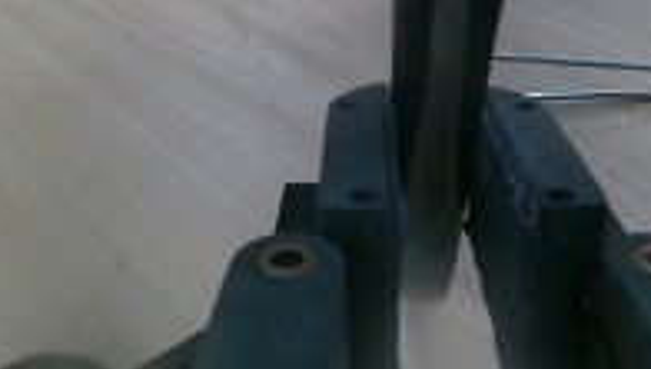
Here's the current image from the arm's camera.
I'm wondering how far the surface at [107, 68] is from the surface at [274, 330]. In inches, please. 9.5in
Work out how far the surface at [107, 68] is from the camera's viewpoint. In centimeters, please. Somewhere near 28.4cm.
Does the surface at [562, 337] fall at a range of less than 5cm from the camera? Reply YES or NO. NO
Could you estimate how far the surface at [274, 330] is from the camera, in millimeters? About 64mm from the camera.
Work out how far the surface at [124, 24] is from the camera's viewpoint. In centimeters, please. Around 29.7cm.
